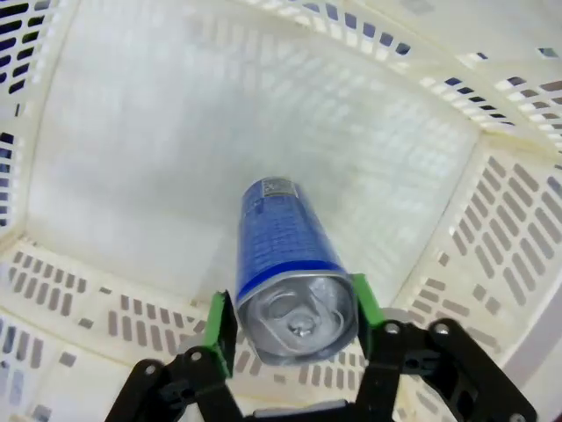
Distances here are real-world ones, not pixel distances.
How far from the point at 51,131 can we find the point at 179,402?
22.6 centimetres

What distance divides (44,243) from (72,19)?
0.636 ft

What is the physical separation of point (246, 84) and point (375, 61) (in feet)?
0.315

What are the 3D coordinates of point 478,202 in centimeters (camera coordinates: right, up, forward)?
(16.3, 1.1, 22.9)

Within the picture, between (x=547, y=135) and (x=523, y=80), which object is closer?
(x=523, y=80)

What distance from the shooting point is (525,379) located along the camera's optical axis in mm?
130

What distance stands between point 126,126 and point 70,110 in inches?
2.06

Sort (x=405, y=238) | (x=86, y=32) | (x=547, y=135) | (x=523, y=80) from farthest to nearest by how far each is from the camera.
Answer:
(x=405, y=238) > (x=86, y=32) > (x=547, y=135) > (x=523, y=80)

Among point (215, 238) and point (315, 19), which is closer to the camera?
point (315, 19)

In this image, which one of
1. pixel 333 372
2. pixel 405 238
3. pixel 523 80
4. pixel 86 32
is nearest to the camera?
pixel 523 80

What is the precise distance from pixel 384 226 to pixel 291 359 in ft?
0.545

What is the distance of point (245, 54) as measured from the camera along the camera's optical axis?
20.2 cm

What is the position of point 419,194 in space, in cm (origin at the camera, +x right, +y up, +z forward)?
(11.8, 1.8, 25.4)

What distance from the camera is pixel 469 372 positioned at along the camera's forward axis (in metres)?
0.081

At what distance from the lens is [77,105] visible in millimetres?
199

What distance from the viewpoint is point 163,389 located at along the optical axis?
0.302ft

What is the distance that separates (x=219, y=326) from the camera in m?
0.121

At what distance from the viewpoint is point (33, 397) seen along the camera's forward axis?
0.375 feet

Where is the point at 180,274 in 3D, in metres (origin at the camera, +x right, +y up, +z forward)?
(-0.085, -0.049, 0.257)

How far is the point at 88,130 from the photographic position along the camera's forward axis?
207 mm

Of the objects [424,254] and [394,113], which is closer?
[394,113]

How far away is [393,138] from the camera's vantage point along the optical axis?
0.771ft

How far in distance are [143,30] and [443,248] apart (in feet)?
0.978
